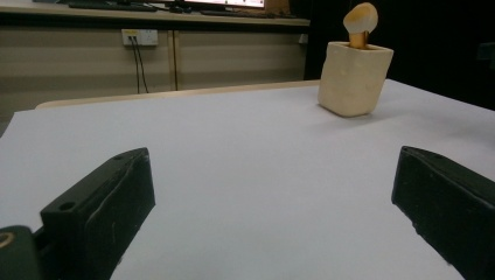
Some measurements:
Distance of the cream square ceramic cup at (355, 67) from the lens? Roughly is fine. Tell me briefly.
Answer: The range from the camera to the cream square ceramic cup at (355, 67) is 15 in.
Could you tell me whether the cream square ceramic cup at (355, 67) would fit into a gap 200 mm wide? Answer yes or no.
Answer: Yes
